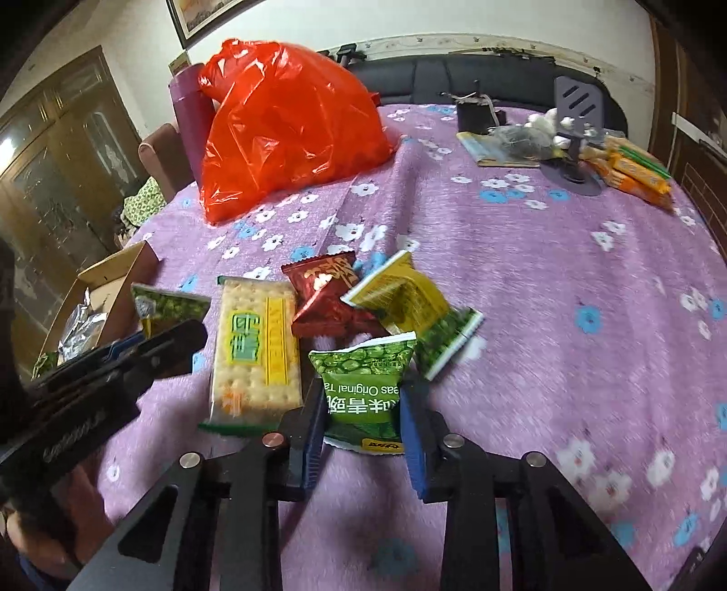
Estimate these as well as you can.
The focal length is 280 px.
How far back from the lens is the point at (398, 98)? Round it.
Approx. 41 inches.
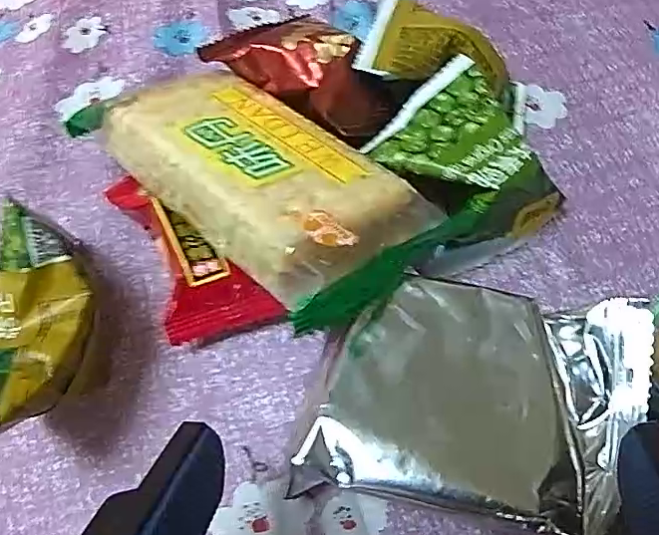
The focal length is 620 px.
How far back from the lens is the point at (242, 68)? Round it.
Approx. 8 inches.
